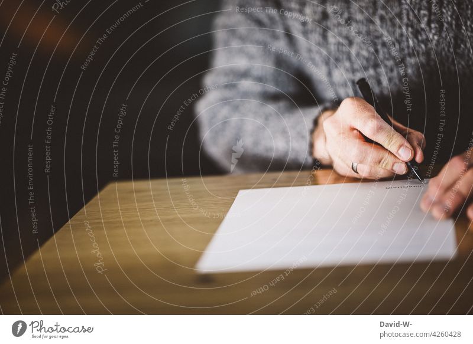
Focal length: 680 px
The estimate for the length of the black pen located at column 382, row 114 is 12.3 cm.
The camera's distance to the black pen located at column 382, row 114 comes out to 67.7 cm.
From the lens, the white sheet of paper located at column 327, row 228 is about 61.1 cm away.
